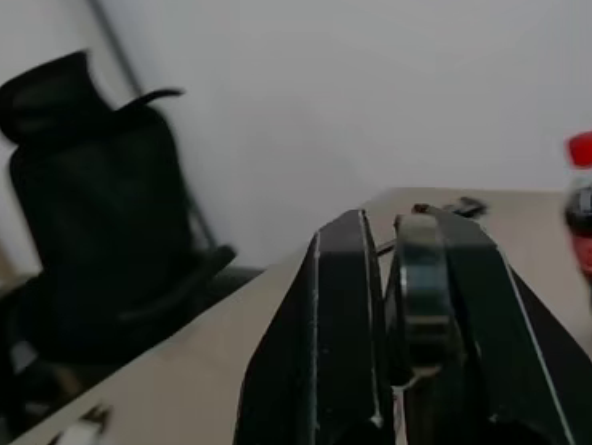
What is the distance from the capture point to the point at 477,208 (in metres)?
0.755

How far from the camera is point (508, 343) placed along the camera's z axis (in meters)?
0.066

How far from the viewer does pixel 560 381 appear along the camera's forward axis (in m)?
0.063

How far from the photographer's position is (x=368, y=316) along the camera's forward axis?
70 mm

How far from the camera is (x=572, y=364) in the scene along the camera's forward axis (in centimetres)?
6.5

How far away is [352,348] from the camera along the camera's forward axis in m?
0.066

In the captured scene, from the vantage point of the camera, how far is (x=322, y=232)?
84 millimetres

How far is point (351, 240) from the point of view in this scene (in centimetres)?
8.2

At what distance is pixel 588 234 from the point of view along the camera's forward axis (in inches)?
16.41
